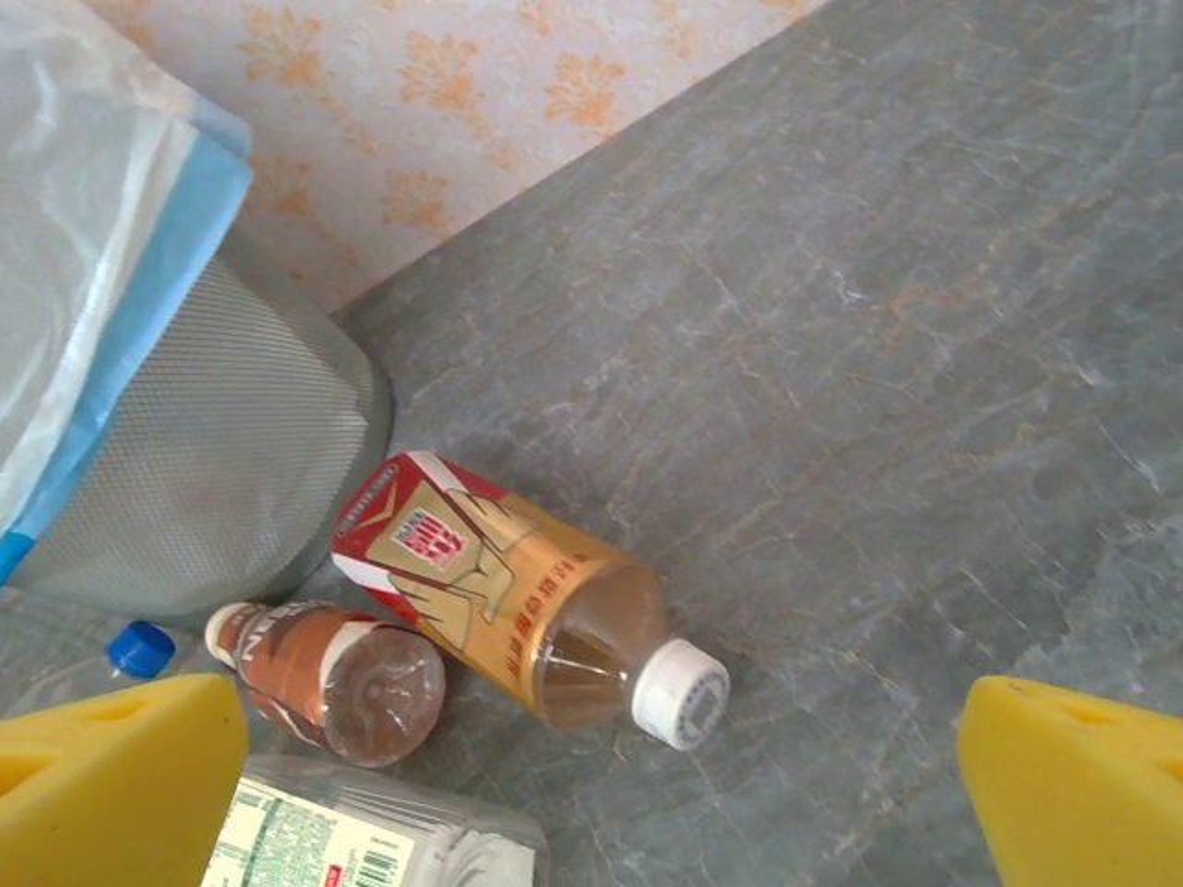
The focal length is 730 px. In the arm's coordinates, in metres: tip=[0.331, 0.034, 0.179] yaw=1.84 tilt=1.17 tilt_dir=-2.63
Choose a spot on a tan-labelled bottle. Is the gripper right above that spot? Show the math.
Tan-labelled bottle: pixel (524, 595)
Spot straight below the gripper: (892, 860)
Offset right in the image ~ -0.087 m
Offset up in the image ~ 0.077 m
Image right, in the arm's axes = (cos(yaw), sin(yaw)) = (cos(1.84), sin(1.84)) = (-0.266, 0.964)
Image up, in the arm's axes = (-sin(yaw), cos(yaw)) = (-0.964, -0.266)
Move = offset right * image right + offset up * image up = -0.087 * (-0.266, 0.964) + 0.077 * (-0.964, -0.266) = (-0.051, -0.104) m
Target = tip + move = (0.331, 0.034) + (-0.051, -0.104) = (0.280, -0.070) m
Length of the move = sqrt((-0.051)**2 + (-0.104)**2) = 0.116 m
Lined up (within 0.02 m)? 0.116 >= 0.02, so no
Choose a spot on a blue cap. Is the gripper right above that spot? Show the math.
Blue cap: pixel (141, 647)
Spot straight below the gripper: (892, 860)
Offset right in the image ~ -0.361 m
Offset up in the image ~ 0.119 m
Image right, in the arm's axes = (cos(yaw), sin(yaw)) = (cos(1.84), sin(1.84)) = (-0.266, 0.964)
Image up, in the arm's axes = (-sin(yaw), cos(yaw)) = (-0.964, -0.266)
Move = offset right * image right + offset up * image up = -0.361 * (-0.266, 0.964) + 0.119 * (-0.964, -0.266) = (-0.019, -0.380) m
Target = tip + move = (0.331, 0.034) + (-0.019, -0.380) = (0.312, -0.346) m
Length of the move = sqrt((-0.019)**2 + (-0.380)**2) = 0.380 m
Lined up (within 0.02 m)? 0.380 >= 0.02, so no
